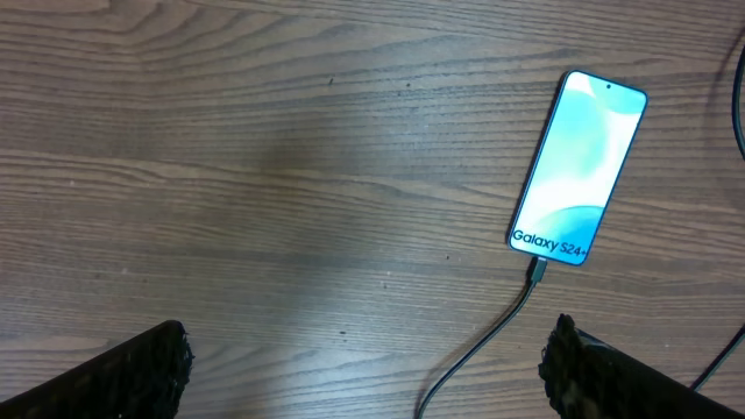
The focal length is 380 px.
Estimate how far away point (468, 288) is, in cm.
34.5
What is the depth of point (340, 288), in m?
0.338
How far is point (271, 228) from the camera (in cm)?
32.4
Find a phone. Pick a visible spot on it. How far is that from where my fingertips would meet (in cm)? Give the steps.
Where the fingertips would meet: pixel (369, 344), depth ~ 9.5 cm
Phone: pixel (598, 108), depth ~ 31.2 cm
Forward = object depth - fingertip depth = 31.2 - 9.5 = 21.7 cm
Right of the fingertips ~ 18.8 cm
Down from the fingertips ~ -11.8 cm
Distance = sqrt(forward**2 + right**2 + down**2) = sqrt(21.7**2 + 18.8**2 + (-11.8)**2) = 31.0 cm
